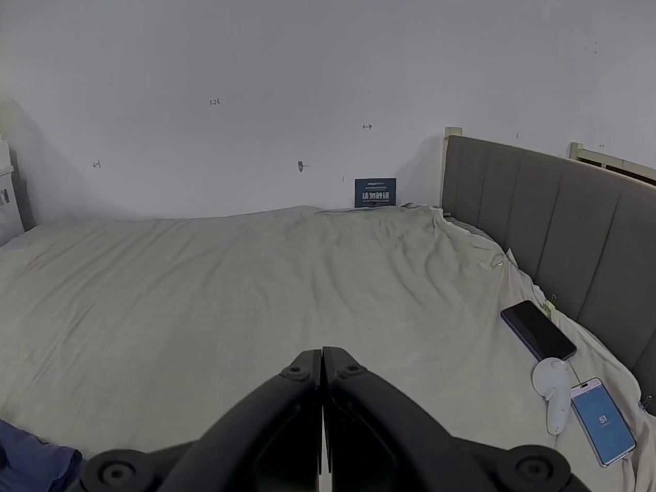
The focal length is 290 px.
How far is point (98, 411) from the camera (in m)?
0.299
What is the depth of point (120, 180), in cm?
113.6
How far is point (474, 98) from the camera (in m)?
1.111
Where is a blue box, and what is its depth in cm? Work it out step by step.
Position in the image: (370, 191)
Opposite edges: (355, 193), (396, 192)
Size in the image = sqrt((396 - 355)^2 + (193 - 192)^2) = 41 px
Physical size ≈ 17.6 cm
Distance = focal length * physical size / size in the image = 290 * 17.6 / 41 = 124.5 cm
